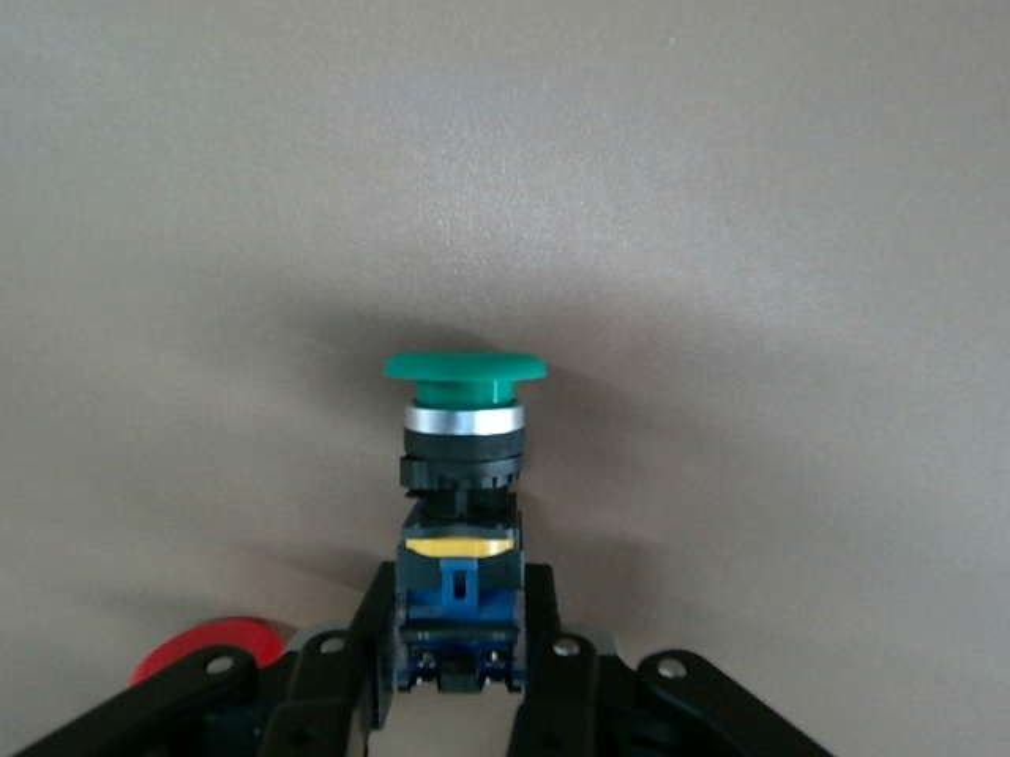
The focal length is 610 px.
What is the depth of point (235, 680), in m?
0.106
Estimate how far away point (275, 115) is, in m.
0.163
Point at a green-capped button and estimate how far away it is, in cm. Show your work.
Position in the image: (453, 379)
Endpoints: (465, 352), (465, 409)
Apparent span = 409 - 352 = 57 px
Physical span ~ 1.3 cm
Depth = focal length * physical span / apparent span = 610 * 1.3 / 57 = 13.9 cm
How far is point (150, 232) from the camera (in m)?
0.170
